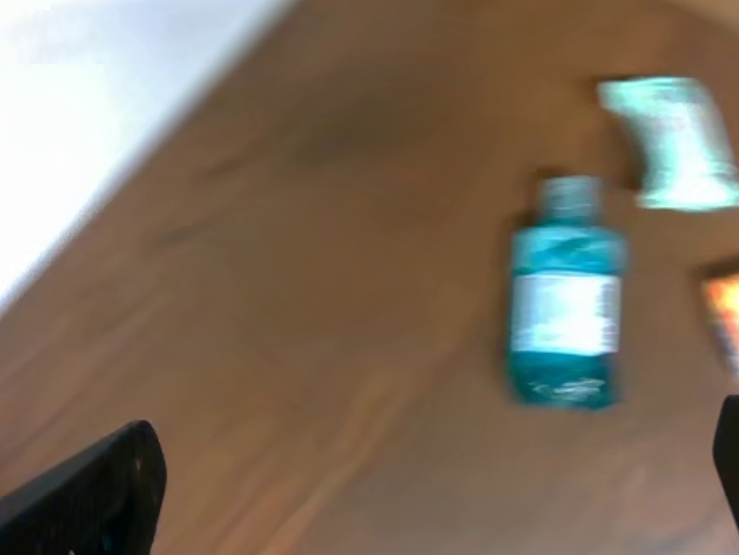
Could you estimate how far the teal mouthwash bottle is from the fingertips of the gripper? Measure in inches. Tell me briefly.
14.0 in.
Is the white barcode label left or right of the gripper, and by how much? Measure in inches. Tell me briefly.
Something like 4.1 in to the right.
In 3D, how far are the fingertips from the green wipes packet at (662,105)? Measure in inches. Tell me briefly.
About 17.6 in straight-line.
